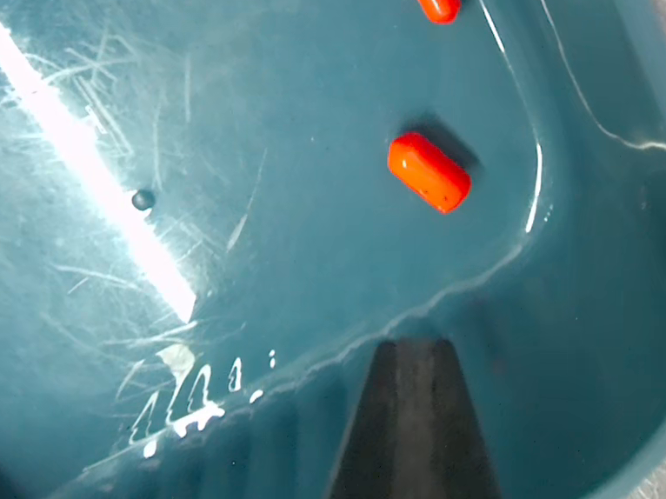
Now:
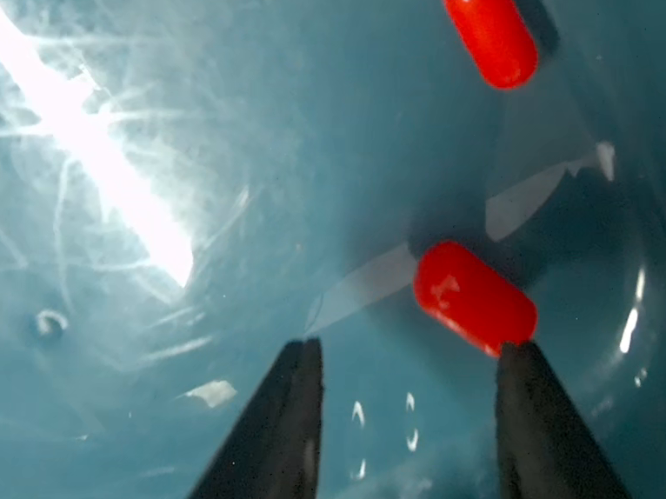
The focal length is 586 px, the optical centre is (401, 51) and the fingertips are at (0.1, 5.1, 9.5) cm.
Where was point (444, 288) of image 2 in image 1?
[405, 166]
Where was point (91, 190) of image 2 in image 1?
[179, 100]
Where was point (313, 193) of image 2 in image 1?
[322, 100]
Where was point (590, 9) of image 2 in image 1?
out of view
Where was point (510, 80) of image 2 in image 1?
[444, 18]
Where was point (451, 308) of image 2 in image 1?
[411, 180]
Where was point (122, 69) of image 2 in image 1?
[204, 18]
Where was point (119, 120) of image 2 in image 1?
[201, 52]
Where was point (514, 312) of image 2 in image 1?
[453, 180]
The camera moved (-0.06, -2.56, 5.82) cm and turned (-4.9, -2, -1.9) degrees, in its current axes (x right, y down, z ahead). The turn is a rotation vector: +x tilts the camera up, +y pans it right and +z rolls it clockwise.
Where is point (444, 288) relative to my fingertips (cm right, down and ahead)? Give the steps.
Same point in image 1: (405, 166)
Lens distortion: small
Without the rotation = (405, 166) rotated by (4.9, 2, 1.9) degrees = (422, 115)
Disparity in y = 115 - 288 = -173 px
Pixels from centre = 115 - 51 = 64 px
Depth = (focal length × move down - pixels from centre × move ahead) / disparity = (586 × (-2.56) - 64 × 5.82) / (-173) = (-1500.16 - 372.48) / (-173) = -1872.64 / (-173) = 10.8 cm
Right of the camera ≈ 0.8 cm
Down from the camera ≈ 4.1 cm
From the fingertips = (right, down, depth) - fingertips = (0.8, 4.1, 10.8) - (0.1, 5.1, 9.5) = (0.7, -1.0, 1.3) cm
Between the fingers? no
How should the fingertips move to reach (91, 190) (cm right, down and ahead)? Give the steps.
Same point in image 1: (179, 100)
Lens distortion: small
Without the rotation = (179, 100) rotated by (4.9, 2, 1.9) degrees = (202, 43)
Disparity in y = 43 - 190 = -147 px
Pixels from centre = 43 - 51 = -8 px
Depth = (focal length × move down - pixels from centre × move ahead) / disparity = (586 × (-2.56) - (-8) × 5.82) / (-147) = (-1500.16 - (-46.56)) / (-147) = -1453.6 / (-147) = 9.9 cm
Right of the camera = (x - centre x) × depth / focal length = (91 - 401) × 9.9 / 586 = -5.2 cm
Down from the camera = (y - centre y) × depth / focal length = (190 - 51) × 9.9 / 586 = 2.3 cm
From the fingertips = (right, down, depth) - fingertips = (-5.2, 2.3, 9.9) - (0.1, 5.1, 9.5) = (-5.3, -2.8, 0.4) cm
Between the fingers? no
